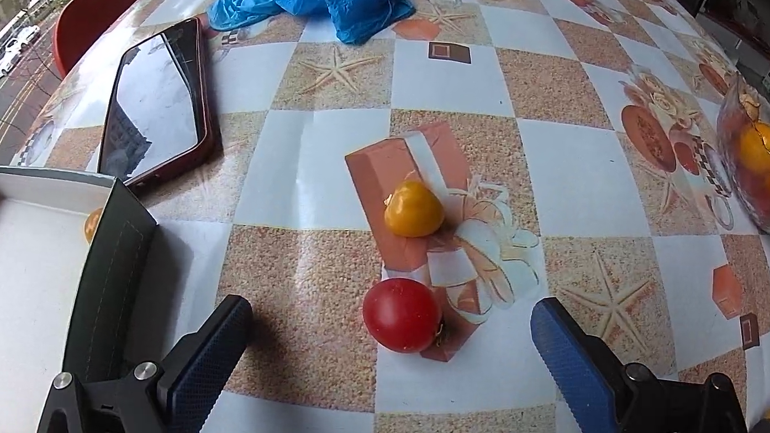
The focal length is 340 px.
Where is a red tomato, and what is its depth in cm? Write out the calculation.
Location: (402, 313)
Edges: (363, 315), (441, 315)
Apparent size = 441 - 363 = 78 px
Physical size ≈ 2.3 cm
Distance from the camera = focal length · physical size / apparent size = 340 · 2.3 / 78 = 10.0 cm
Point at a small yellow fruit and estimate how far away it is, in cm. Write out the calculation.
Location: (414, 211)
Edges: (393, 193), (432, 232)
Apparent size = √((432 - 393)² + (232 - 193)²) = 55 px
Physical size ≈ 2.0 cm
Distance from the camera = focal length · physical size / apparent size = 340 · 2.0 / 55 = 12.4 cm
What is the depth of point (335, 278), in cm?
11.9
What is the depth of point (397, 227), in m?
0.120
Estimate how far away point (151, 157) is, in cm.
13.9
